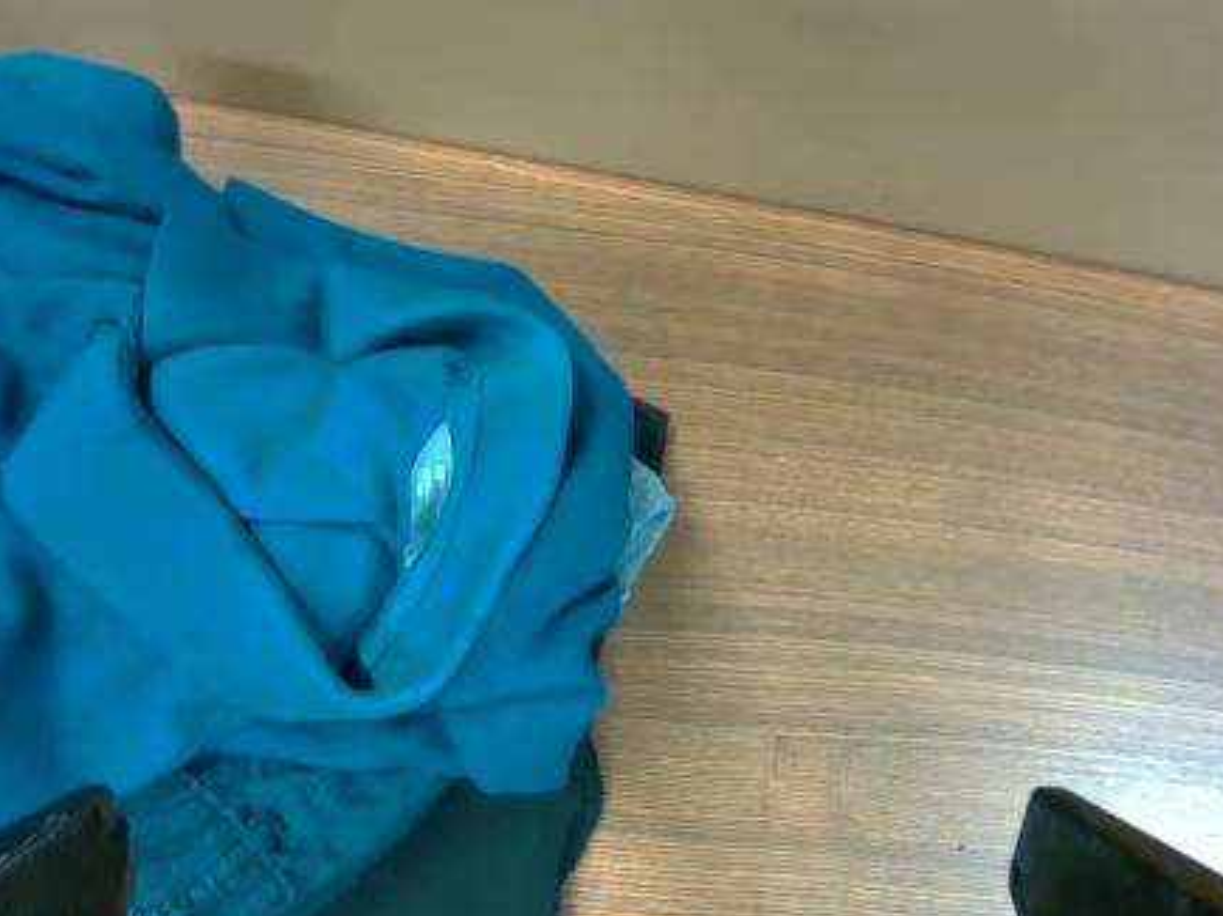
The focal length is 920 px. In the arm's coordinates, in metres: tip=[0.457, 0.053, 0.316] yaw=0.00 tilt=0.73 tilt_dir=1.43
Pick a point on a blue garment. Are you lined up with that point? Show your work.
Blue garment: at (49, 579)
Where the gripper would land if lowered vertically: (499, 784)
Offset right in the image ≈ -0.141 m
Offset up in the image ≈ 0.060 m
Image right, in the arm's axes = (cos(yaw), sin(yaw)) = (cos(0.00), sin(0.00)) = (1.000, 0.000)
Image up, in the arm's axes = (-sin(yaw), cos(yaw)) = (0.000, 1.000)
Move = offset right × image right + offset up × image up = -0.141 × (1.000, 0.000) + 0.060 × (0.000, 1.000) = (-0.141, 0.060) m
New position = tip + move = (0.457, 0.053) + (-0.141, 0.060) = (0.316, 0.113) m
Length of the move = √((-0.141)² + 0.060²) = 0.153 m
Lined up (within 0.02 m)? 0.153 ≥ 0.02, so no
